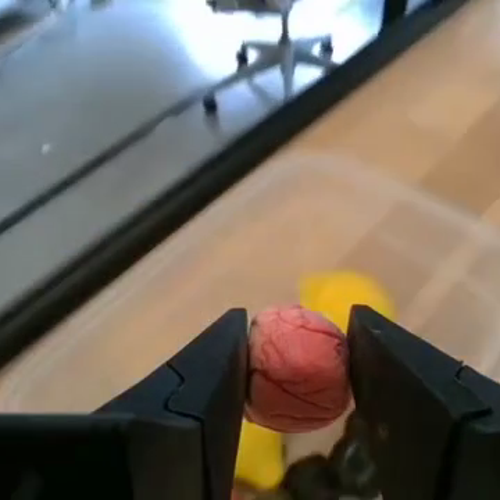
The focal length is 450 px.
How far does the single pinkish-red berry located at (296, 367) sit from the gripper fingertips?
The distance separating the single pinkish-red berry located at (296, 367) from the fingertips is 0.012 metres.
